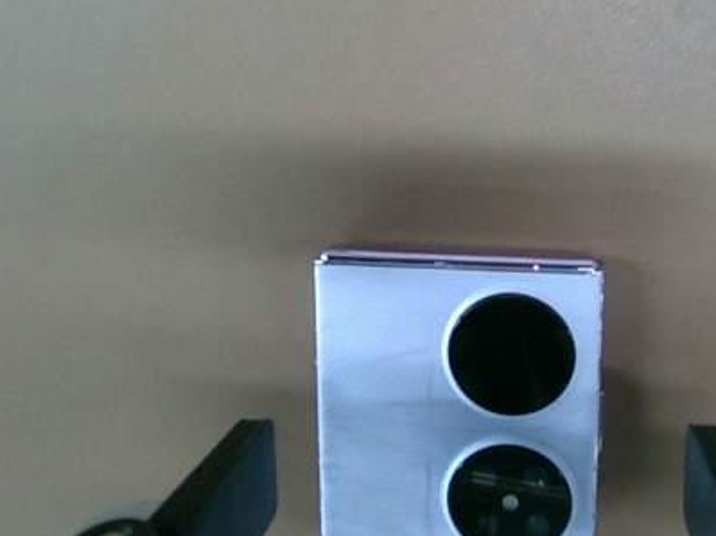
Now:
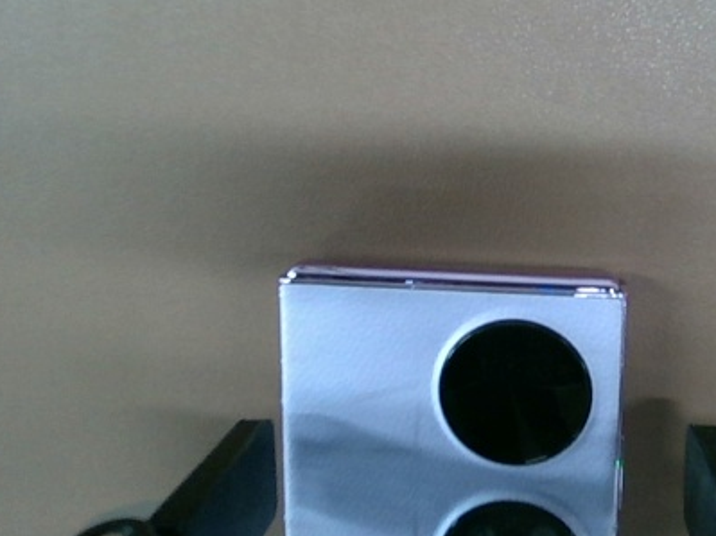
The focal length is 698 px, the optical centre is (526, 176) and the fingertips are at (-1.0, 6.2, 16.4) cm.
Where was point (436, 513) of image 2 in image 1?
[446, 456]
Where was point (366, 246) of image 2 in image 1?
[384, 233]
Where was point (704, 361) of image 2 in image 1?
[672, 330]
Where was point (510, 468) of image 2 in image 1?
[507, 418]
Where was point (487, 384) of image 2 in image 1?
[488, 347]
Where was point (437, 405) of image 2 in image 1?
[446, 365]
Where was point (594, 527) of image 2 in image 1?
[578, 467]
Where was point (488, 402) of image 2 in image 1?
[489, 362]
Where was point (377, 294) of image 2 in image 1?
[396, 273]
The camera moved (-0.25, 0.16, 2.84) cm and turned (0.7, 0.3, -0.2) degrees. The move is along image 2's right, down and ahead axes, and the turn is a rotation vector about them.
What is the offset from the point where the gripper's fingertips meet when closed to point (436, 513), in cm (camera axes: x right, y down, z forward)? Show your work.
Same point in image 1: (446, 456)
Lens distortion: small
With the camera's turn undone = (446, 456) rotated by (-0.7, -0.3, 0.2) degrees = (441, 466)
Shift in y = 466 - 513 = -47 px
Pixels from centre = 466 - 176 = 290 px
Depth = (focal length * move down - pixels from centre * move ahead) / shift = (698 * 0.16 - 290 * 2.84) / (-47) = (111.68 - 823.6) / (-47) = -711.92 / (-47) = 15.1 cm
Right of the camera = (x - centre x) * depth / focal length = (436 - 526) * 15.1 / 698 = -1.9 cm
Down from the camera = (y - centre y) * depth / focal length = (513 - 176) * 15.1 / 698 = 7.3 cm
Offset = (right, down, depth) - fingertips = (-1.9, 7.3, 15.1) - (-1.0, 6.2, 16.4) = (-0.9, 1.1, -1.3) cm
Is that point where the fingertips would close? maybe
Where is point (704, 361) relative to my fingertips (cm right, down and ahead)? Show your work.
Same point in image 1: (672, 330)
Lens distortion: small
With the camera's turn undone = (672, 330) rotated by (-0.7, -0.3, 0.2) degrees = (668, 339)
Shift in x = 668 - 704 = -36 px
Pixels from centre = 668 - 526 = 142 px
Depth = (focal length * move right - pixels from centre * move ahead) / shift = (698 * (-0.25) - 142 * 2.84) / (-36) = (-174.5 - 403.28) / (-36) = -577.78 / (-36) = 16.0 cm
Right of the camera = (x - centre x) * depth / focal length = (704 - 526) * 16.0 / 698 = 4.1 cm
Down from the camera = (y - centre y) * depth / focal length = (361 - 176) * 16.0 / 698 = 4.2 cm
Offset = (right, down, depth) - fingertips = (4.1, 4.2, 16.0) - (-1.0, 6.2, 16.4) = (5.1, -2.0, -0.4) cm
Is that point where the fingertips would close? no
